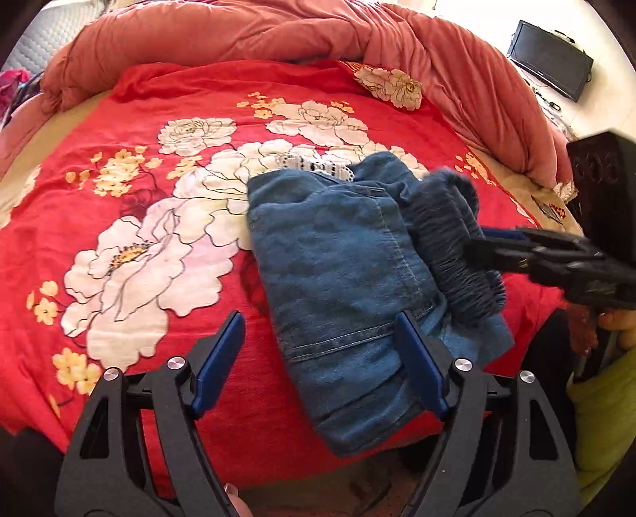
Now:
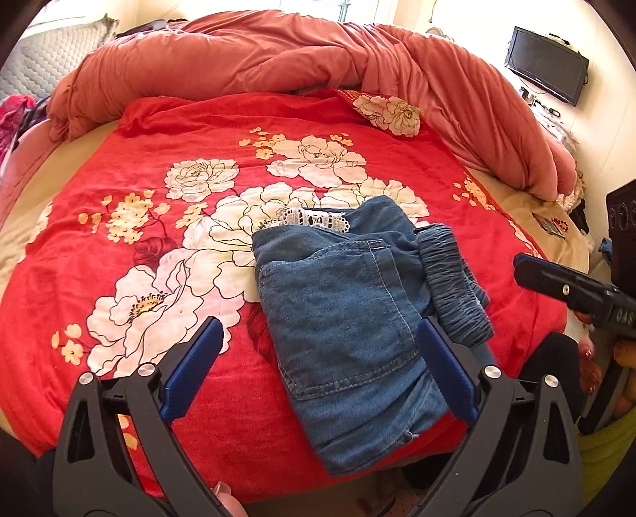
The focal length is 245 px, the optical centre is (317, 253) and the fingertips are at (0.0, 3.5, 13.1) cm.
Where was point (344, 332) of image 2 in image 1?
[342, 278]
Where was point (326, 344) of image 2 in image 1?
[322, 291]
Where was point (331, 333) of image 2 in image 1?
[328, 279]
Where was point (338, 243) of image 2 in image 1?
[336, 185]
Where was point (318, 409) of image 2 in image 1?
[314, 373]
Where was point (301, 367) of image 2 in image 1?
[292, 320]
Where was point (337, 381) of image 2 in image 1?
[336, 337]
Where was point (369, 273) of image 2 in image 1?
[370, 215]
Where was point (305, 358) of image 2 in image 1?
[297, 309]
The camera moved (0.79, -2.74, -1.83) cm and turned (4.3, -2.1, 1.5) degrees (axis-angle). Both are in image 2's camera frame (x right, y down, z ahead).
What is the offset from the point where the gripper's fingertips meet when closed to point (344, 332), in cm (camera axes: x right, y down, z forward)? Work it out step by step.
In image 1: (342, 278)
Lens distortion: too large to triangulate
Depth ≈ 14.4 cm
Right of the camera ≈ 1.6 cm
Down from the camera ≈ 4.8 cm
From the fingertips = (right, down, depth) - fingertips = (1.6, 4.8, 14.4) - (0.0, 3.5, 13.1) = (1.6, 1.3, 1.3) cm
Between the fingers? maybe
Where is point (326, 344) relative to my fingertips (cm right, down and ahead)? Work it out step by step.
In image 1: (322, 291)
Lens distortion: too large to triangulate
Depth ≈ 14.0 cm
Right of the camera ≈ 0.6 cm
Down from the camera ≈ 5.4 cm
From the fingertips = (right, down, depth) - fingertips = (0.6, 5.4, 14.0) - (0.0, 3.5, 13.1) = (0.6, 1.9, 0.9) cm
Between the fingers? no
